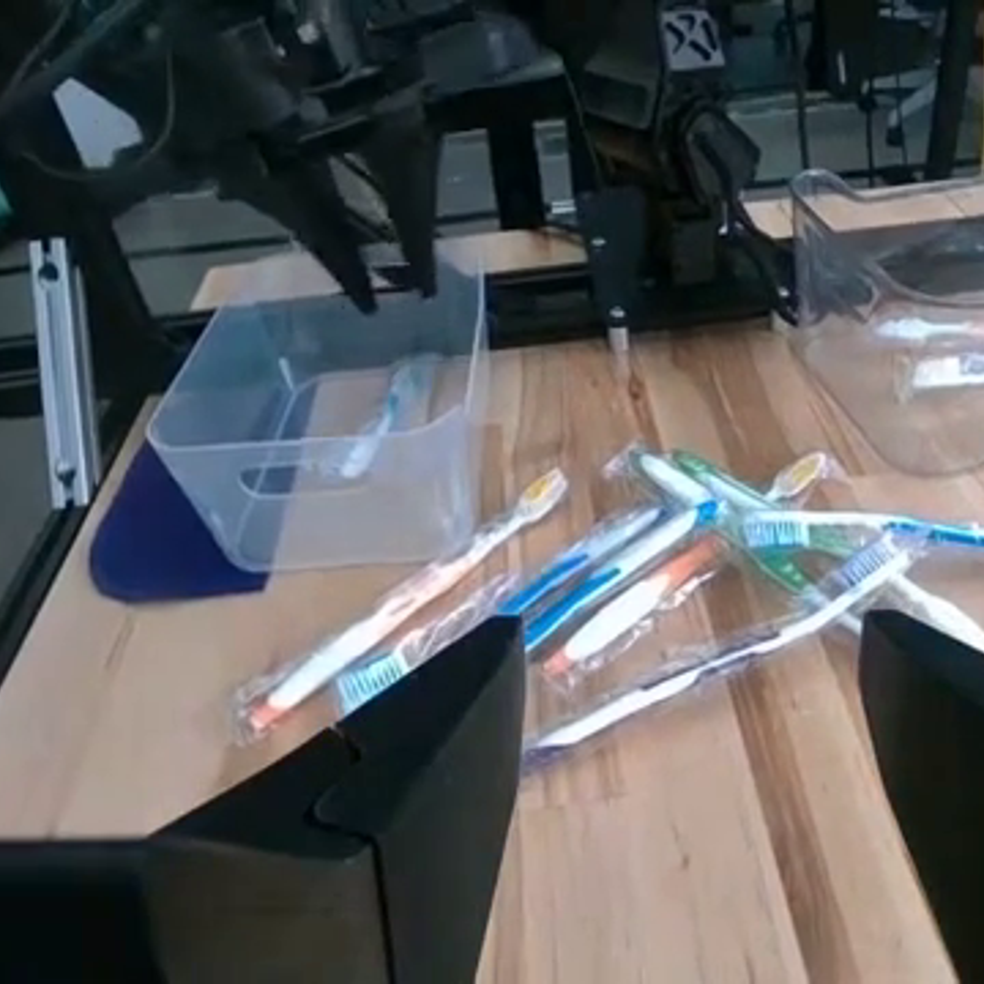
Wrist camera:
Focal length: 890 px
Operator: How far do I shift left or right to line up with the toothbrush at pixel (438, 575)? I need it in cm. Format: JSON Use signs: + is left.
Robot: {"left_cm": 9.9}
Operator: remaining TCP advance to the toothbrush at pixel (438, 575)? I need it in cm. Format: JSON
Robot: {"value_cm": 28.0}
